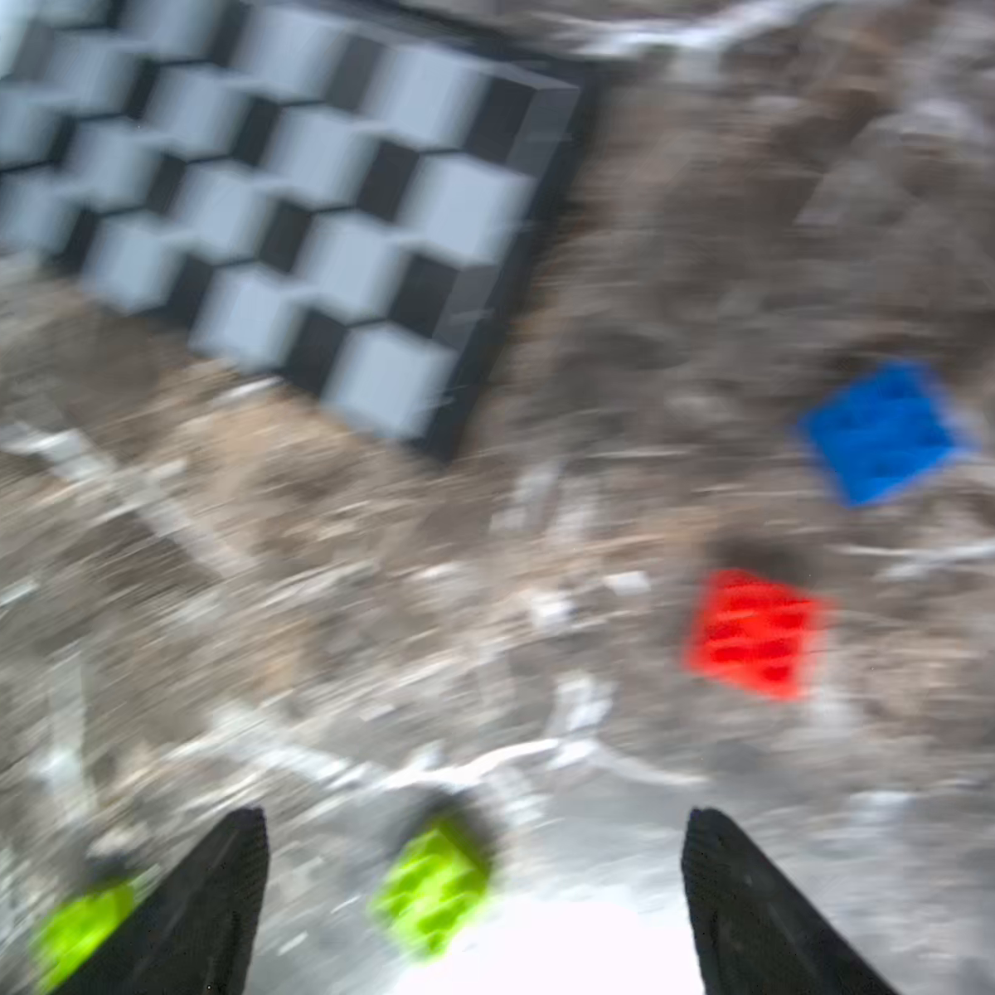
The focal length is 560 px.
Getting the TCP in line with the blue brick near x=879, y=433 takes 12.4 cm to the right and 3.1 cm up.
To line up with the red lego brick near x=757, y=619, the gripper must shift right.
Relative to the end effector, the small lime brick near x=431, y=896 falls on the left.
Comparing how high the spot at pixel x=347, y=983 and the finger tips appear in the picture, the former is lower.
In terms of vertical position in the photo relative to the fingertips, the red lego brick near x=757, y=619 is further up.
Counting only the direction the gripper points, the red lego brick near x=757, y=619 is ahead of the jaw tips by 8.2 cm.
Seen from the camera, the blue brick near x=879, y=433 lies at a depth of 17.1 cm.
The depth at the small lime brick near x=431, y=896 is 19.6 cm.
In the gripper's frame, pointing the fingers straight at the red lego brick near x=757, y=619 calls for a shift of 9.0 cm to the right and 2.0 cm down.
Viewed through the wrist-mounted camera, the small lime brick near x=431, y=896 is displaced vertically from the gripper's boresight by 11.3 cm down.
